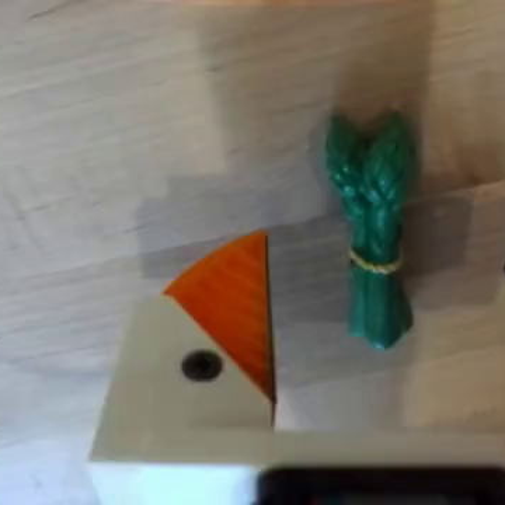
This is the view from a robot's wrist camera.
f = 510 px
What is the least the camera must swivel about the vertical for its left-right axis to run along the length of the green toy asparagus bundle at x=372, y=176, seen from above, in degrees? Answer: 84°
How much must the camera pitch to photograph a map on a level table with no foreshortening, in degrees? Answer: 23°
